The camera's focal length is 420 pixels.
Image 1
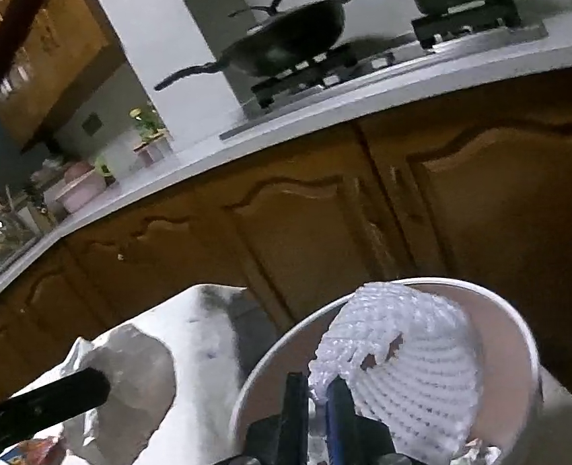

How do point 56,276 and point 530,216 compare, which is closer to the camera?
point 530,216

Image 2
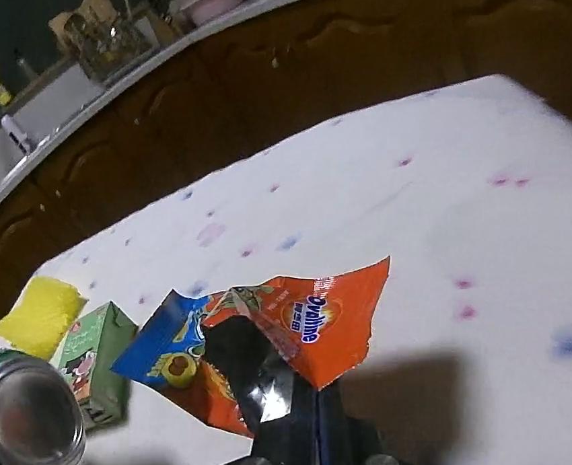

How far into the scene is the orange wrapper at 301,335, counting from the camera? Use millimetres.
120

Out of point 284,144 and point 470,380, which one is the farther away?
point 284,144

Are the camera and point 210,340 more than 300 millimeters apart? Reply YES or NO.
NO

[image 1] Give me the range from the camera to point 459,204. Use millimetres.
636

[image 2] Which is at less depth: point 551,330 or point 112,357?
point 551,330

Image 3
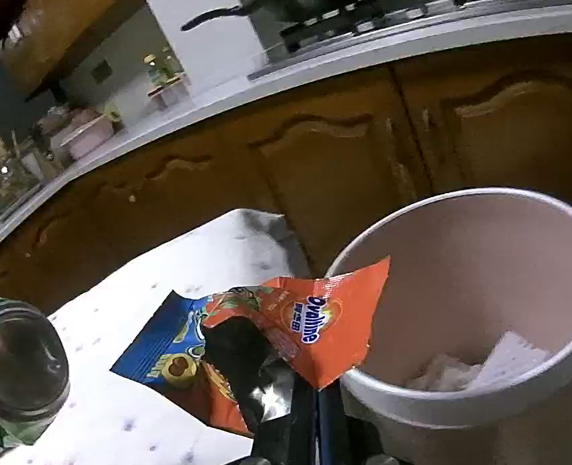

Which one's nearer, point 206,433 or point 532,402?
point 532,402

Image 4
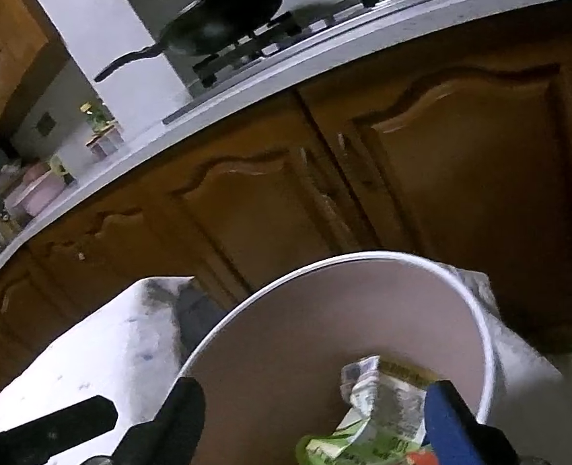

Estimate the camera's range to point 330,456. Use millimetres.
254

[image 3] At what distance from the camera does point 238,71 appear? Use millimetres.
1158

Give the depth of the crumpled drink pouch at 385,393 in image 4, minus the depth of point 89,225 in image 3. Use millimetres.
-1252

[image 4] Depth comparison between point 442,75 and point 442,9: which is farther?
point 442,75

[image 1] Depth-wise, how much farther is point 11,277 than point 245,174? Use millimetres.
480

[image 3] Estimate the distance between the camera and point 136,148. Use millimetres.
1138

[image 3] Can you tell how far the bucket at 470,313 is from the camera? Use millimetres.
355

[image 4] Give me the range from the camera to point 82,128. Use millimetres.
1624

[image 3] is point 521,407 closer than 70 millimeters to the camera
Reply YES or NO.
NO

